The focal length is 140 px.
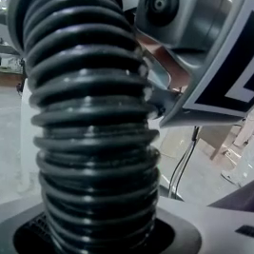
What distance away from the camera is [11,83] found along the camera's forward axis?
7.912 feet

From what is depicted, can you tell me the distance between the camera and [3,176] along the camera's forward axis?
0.768 m

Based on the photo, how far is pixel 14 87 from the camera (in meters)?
2.318

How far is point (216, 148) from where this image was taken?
241.2cm

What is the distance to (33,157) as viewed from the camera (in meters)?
0.898
